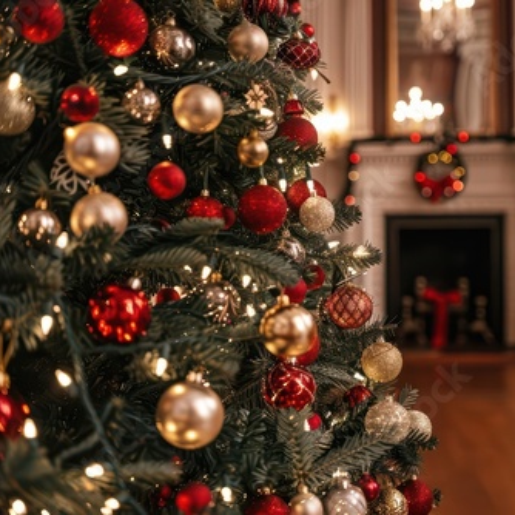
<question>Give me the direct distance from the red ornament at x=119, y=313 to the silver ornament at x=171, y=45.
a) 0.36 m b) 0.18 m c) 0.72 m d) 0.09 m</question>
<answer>a</answer>
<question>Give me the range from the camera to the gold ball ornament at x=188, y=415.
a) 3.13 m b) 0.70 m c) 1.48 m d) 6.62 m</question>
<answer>c</answer>
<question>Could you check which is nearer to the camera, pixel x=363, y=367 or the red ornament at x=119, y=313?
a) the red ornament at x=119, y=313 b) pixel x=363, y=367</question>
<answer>a</answer>
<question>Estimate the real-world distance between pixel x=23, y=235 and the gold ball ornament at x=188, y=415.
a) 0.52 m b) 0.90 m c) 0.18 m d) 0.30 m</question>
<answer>d</answer>
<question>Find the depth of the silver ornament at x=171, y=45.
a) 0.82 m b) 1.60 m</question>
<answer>b</answer>
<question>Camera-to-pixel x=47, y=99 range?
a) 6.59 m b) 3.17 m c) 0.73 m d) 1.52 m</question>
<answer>d</answer>
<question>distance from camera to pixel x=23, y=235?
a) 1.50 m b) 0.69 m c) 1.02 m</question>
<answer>a</answer>
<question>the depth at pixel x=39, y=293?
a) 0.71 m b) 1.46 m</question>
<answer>b</answer>
